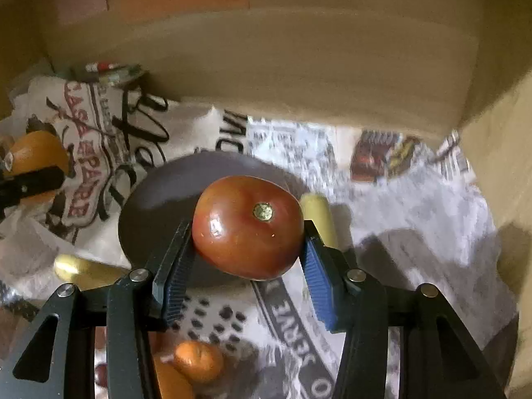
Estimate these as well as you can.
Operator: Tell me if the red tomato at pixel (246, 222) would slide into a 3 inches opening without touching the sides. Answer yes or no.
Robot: Yes.
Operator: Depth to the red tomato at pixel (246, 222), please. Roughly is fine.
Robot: 9 centimetres from the camera.
